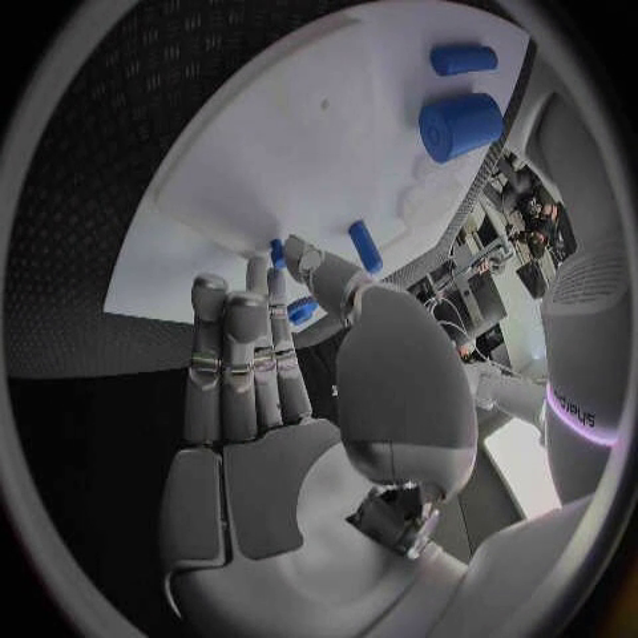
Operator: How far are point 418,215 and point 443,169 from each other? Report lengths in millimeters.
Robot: 56 millimeters.
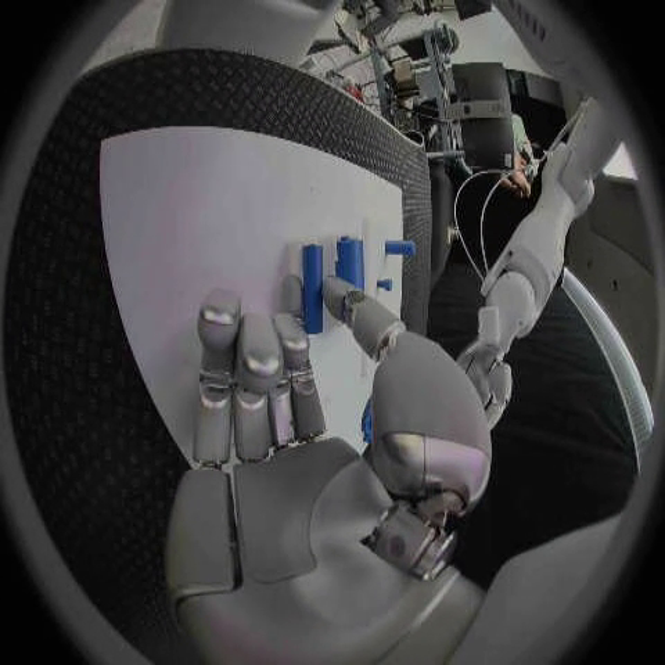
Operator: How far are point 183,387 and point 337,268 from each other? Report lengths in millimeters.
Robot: 133 millimeters.
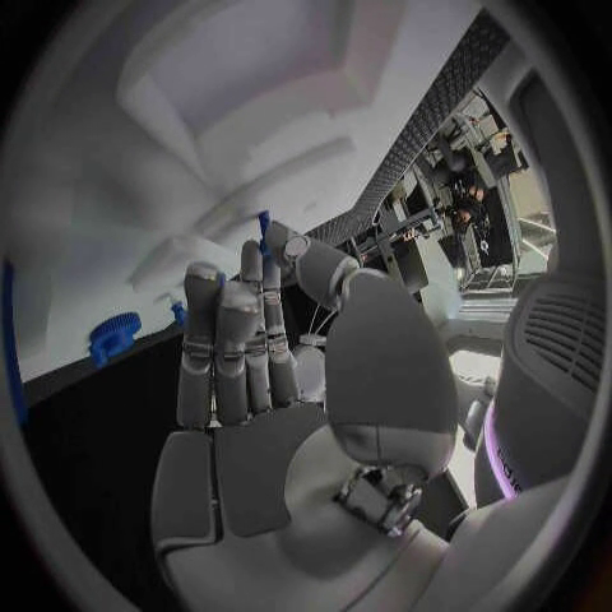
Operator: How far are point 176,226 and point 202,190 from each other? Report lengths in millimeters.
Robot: 27 millimeters.
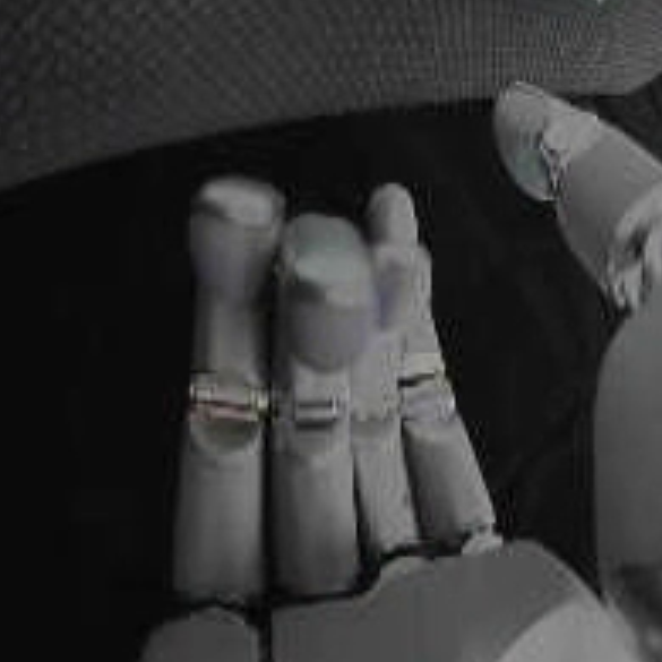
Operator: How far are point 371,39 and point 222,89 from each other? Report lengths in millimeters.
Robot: 94 millimeters.
